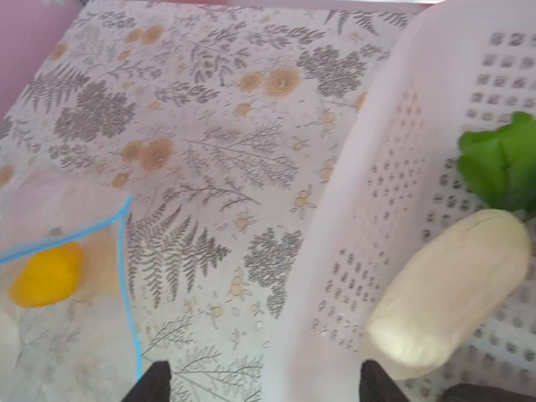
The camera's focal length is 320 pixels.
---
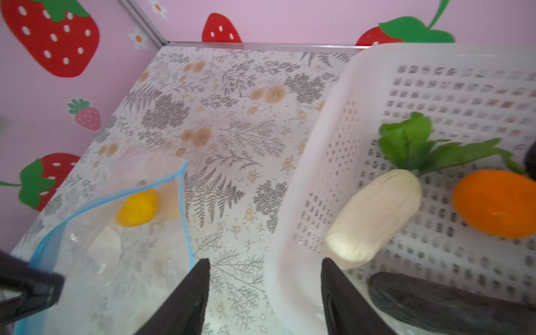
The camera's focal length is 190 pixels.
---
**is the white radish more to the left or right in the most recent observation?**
right

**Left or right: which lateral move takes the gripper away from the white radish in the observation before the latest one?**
left

